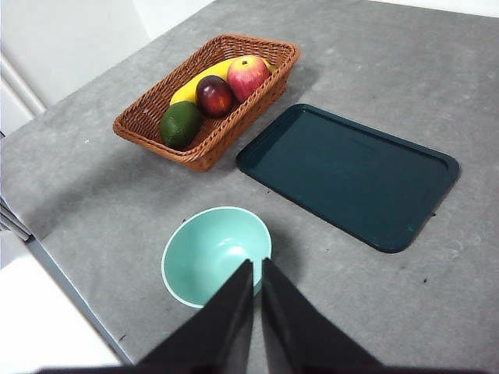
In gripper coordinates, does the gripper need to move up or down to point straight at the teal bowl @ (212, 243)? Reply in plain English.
For pointing at the teal bowl @ (212, 243), the required vertical shift in the gripper's own frame is down.
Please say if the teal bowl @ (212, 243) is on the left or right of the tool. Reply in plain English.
Measured against the claw, the teal bowl @ (212, 243) lies left.
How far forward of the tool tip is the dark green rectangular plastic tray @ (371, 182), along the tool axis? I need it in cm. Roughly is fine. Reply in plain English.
The gripper's remaining advance to be level with the dark green rectangular plastic tray @ (371, 182) is 32 centimetres.
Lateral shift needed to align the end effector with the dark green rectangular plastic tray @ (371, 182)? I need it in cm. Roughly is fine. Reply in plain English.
Centering the tool tip on the dark green rectangular plastic tray @ (371, 182) calls for a sideways translation of 15 centimetres to the right.
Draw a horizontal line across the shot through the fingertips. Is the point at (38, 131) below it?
No.
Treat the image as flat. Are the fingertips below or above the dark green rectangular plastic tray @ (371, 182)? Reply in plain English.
The fingertips appear below the dark green rectangular plastic tray @ (371, 182) in the image.
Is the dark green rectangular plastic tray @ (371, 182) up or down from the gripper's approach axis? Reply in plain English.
For pointing at the dark green rectangular plastic tray @ (371, 182), the required vertical shift in the end effector's frame is down.
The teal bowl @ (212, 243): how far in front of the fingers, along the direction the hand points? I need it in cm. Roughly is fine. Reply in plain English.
Only counting the approach direction, the teal bowl @ (212, 243) is forward of the fingertip plane by 27 centimetres.
